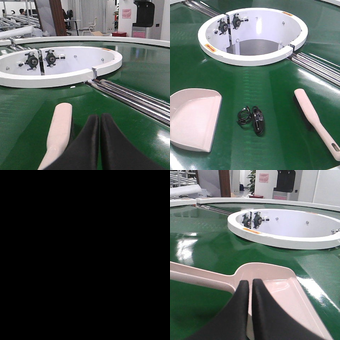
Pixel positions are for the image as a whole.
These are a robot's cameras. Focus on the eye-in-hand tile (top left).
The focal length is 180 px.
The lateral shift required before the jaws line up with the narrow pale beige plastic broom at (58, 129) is 67 mm to the left.
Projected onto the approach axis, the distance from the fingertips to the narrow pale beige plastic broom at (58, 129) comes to 163 mm.
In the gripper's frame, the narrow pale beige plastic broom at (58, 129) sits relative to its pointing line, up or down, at 120 mm down.
